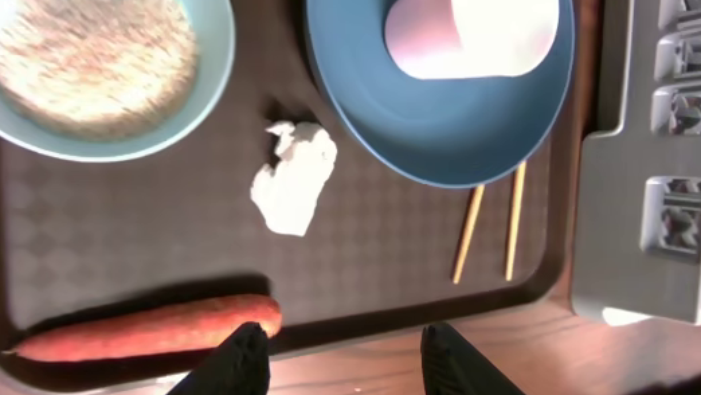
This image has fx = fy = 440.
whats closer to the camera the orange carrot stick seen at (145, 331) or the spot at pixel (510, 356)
The orange carrot stick seen at (145, 331)
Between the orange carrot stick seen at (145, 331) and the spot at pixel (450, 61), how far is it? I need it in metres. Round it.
Around 0.22 m
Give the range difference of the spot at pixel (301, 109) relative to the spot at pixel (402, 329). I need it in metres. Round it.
Around -0.04 m
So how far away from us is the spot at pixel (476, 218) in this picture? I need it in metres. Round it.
Around 0.34 m
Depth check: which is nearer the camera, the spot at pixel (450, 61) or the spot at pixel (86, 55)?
The spot at pixel (86, 55)
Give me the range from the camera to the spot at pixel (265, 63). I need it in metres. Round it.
Around 0.26 m
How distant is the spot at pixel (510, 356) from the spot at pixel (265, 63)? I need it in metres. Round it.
Around 0.32 m
